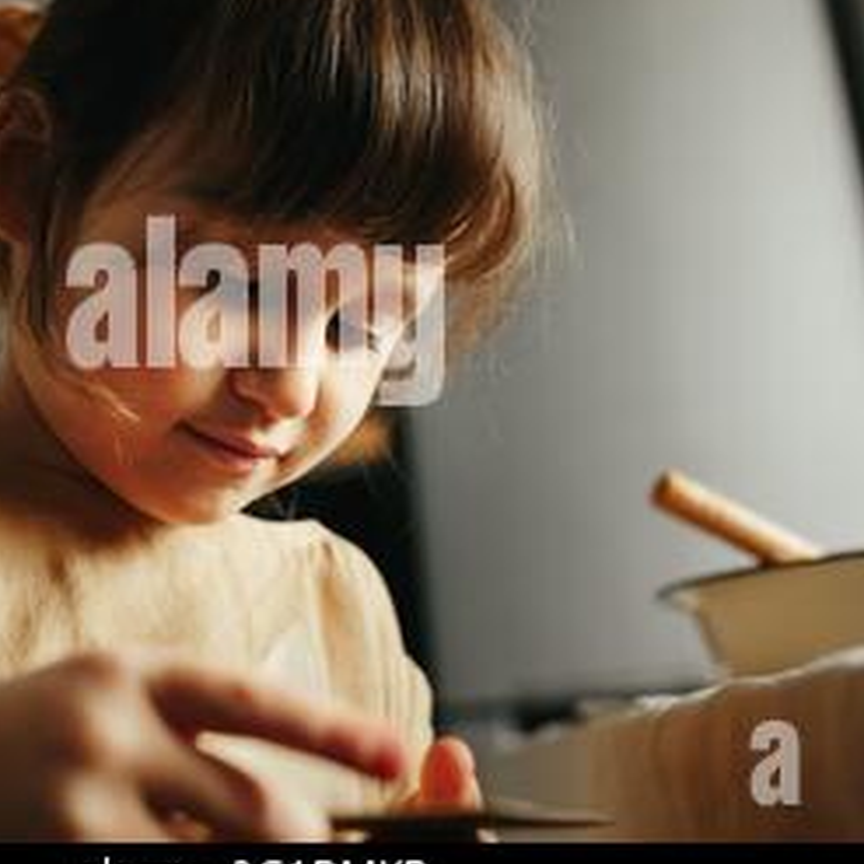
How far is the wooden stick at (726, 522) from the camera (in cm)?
66.8
